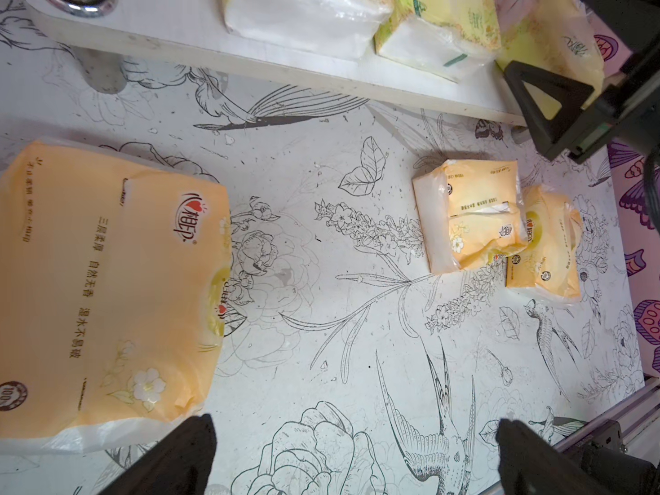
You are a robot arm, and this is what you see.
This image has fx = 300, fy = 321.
[request] In this wrist-cam shot, is the pale yellow tissue pack @ (x=81, y=332) right of the fingers? Return a boolean.
[reply] False
[request] How far does the pale yellow tissue pack @ (x=81, y=332) lie from the point of view of this shot in inches? Roughly is fine.
[reply] Approximately 5 inches
[request] sideways offset the orange-yellow pack @ (x=542, y=268) vs gripper
Give it in inches. Roughly is fine.
[reply] 8 inches to the right
